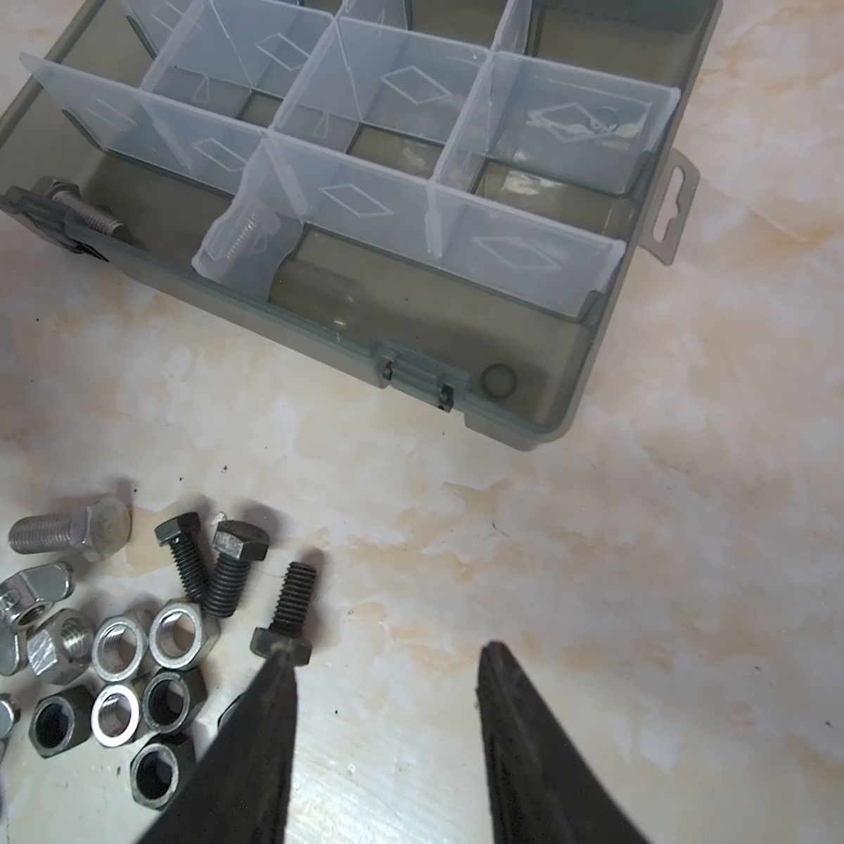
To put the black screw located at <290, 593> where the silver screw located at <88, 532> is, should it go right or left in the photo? Left
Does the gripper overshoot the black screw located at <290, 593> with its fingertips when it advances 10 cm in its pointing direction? Yes
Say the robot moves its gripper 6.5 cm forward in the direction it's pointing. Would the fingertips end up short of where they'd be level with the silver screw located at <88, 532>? Yes
